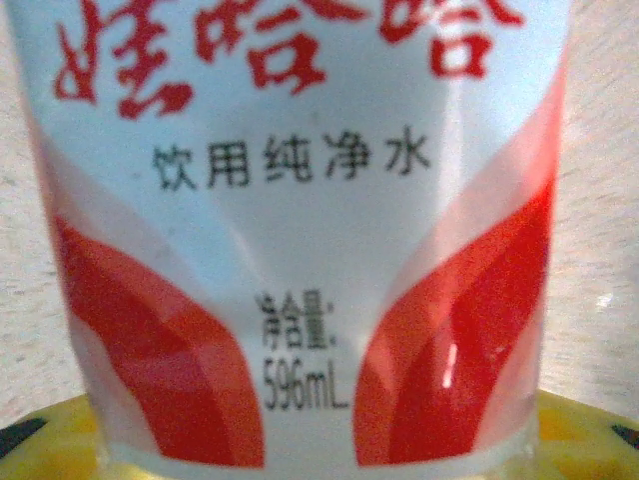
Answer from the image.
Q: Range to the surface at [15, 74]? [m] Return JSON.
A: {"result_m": 0.178}
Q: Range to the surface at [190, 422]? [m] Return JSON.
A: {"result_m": 0.059}
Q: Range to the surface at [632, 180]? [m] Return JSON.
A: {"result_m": 0.189}
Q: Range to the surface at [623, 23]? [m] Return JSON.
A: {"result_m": 0.182}
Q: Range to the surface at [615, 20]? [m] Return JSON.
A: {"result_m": 0.182}
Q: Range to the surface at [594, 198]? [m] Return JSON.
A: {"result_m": 0.189}
